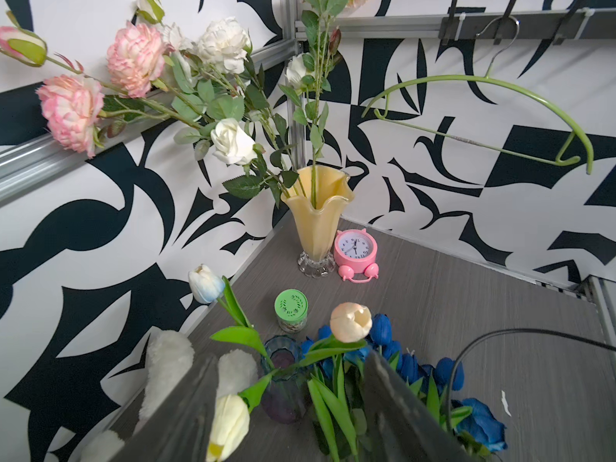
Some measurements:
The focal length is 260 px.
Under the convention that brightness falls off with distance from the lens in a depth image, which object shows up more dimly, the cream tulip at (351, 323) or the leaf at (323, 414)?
the leaf

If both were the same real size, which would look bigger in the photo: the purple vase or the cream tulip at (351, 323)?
the cream tulip

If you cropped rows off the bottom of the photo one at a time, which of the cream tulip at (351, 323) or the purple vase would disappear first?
the purple vase

